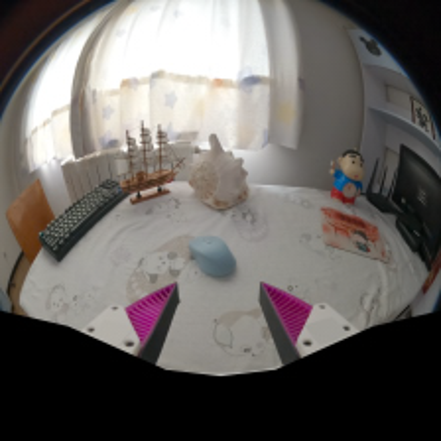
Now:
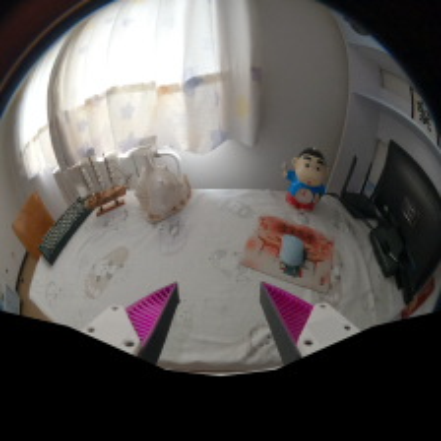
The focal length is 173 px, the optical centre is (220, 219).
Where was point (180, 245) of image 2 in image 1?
[263, 230]
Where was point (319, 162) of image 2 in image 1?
[361, 160]
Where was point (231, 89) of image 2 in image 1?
[275, 95]
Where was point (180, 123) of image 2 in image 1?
[231, 118]
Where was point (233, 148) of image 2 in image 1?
[274, 151]
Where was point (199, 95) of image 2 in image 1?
[257, 93]
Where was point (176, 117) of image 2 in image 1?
[228, 111]
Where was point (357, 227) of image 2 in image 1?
[385, 218]
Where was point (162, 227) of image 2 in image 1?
[234, 214]
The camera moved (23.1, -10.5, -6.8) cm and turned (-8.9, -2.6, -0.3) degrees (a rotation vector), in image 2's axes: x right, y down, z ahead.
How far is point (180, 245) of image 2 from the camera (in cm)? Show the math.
In image 1: (263, 230)
Lens distortion: small
Corrected for the turn = (263, 230) rotated by (8.9, 2.6, 0.3) degrees = (272, 203)
Disparity in x = 272 - 180 = 92 px
Pixels from centre = 272 - 220 = 52 px
Depth = (focal length × move right - pixels from centre × move ahead) / disparity = (173 × 23.1 - 52 × (-6.8)) / 92 = (3996.3 - (-353.6)) / 92 = 4349.9 / 92 = 47.3 cm
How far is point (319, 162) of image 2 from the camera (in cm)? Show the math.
In image 1: (361, 160)
Lens distortion: too large to triangulate
Depth ≈ 44.2 cm
